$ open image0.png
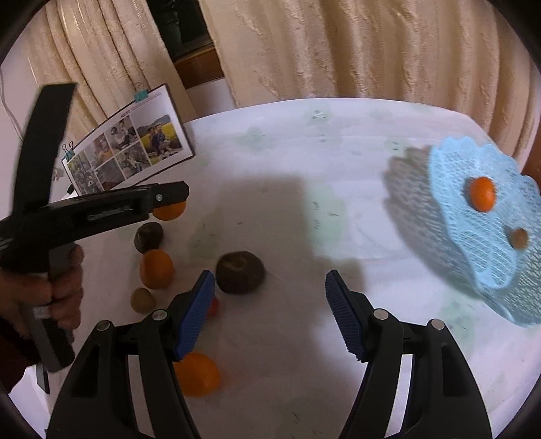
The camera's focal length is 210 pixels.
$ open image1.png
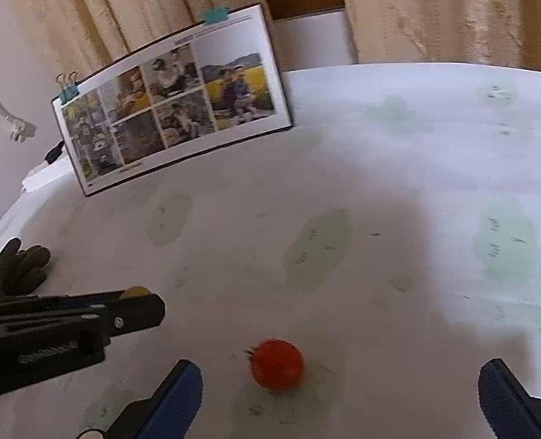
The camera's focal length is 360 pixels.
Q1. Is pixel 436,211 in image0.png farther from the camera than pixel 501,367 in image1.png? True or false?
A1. true

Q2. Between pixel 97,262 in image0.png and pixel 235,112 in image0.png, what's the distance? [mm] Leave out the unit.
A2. 353

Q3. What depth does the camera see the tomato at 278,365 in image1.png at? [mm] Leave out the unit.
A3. 163

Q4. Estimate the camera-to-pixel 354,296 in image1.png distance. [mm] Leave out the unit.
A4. 200

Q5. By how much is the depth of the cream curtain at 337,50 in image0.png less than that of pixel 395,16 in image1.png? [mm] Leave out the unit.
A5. 142

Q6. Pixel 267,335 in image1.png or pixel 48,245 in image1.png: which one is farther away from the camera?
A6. pixel 48,245 in image1.png

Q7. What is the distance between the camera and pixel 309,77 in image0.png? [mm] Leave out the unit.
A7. 407

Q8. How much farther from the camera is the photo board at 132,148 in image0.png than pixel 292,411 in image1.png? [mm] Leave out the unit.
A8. 137

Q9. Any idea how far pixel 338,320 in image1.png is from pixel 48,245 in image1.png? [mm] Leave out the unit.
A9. 381

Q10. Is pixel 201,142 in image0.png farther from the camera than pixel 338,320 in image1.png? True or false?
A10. true

